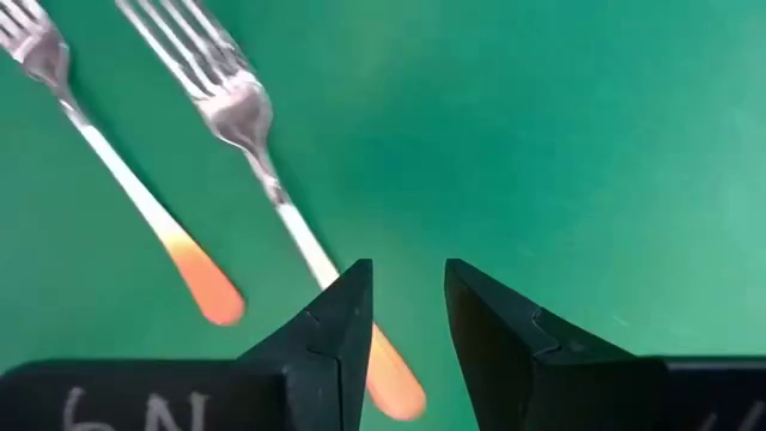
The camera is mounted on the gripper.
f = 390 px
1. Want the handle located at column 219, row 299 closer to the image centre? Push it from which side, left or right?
left
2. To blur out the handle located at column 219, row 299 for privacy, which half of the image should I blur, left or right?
left
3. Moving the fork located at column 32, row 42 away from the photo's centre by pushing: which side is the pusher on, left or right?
right
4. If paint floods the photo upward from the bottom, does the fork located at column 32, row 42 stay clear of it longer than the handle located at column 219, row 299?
yes
